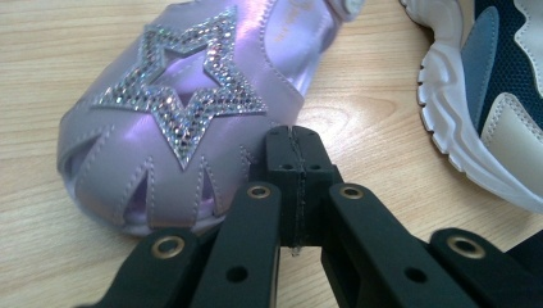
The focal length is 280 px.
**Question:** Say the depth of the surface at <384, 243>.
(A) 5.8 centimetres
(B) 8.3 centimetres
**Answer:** A

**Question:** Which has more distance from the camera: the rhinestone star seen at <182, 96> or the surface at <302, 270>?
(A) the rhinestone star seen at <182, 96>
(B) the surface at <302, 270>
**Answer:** B

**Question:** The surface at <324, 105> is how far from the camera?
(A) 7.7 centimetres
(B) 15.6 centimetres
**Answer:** B

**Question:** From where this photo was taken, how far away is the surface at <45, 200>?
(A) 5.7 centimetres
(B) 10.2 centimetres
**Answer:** B

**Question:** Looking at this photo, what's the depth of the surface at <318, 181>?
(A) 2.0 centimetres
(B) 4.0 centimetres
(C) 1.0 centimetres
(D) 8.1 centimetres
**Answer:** D

